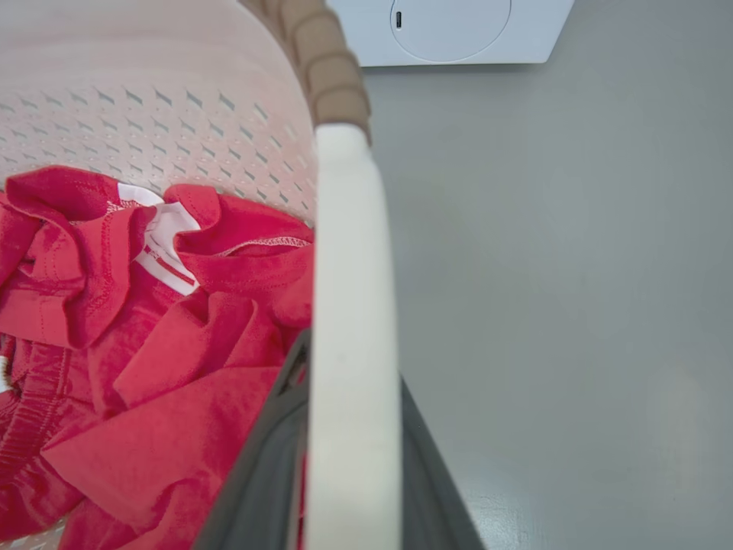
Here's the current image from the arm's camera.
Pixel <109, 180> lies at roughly 7 in from the camera.
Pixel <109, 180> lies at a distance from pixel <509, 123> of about 7 in.
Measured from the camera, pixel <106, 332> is 7 in away.
